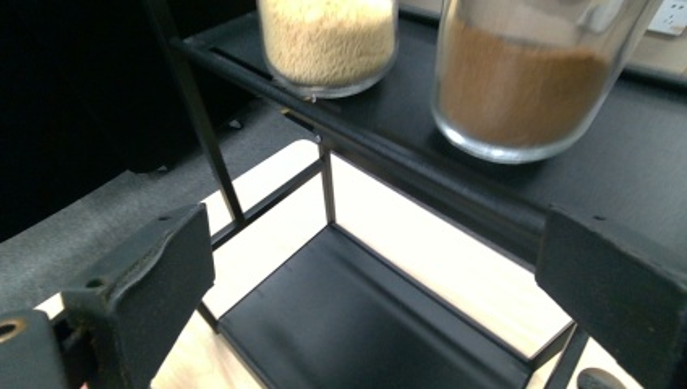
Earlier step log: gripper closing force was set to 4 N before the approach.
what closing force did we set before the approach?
The closing force was set to 4 N.
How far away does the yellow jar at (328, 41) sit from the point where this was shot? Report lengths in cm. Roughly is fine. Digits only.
15
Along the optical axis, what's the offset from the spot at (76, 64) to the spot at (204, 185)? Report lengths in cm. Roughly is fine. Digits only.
45
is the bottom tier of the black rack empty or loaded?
The bottom tier looks empty in the part that's in view.
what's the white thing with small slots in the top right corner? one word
Socket
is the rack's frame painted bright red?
No, the frame is black.
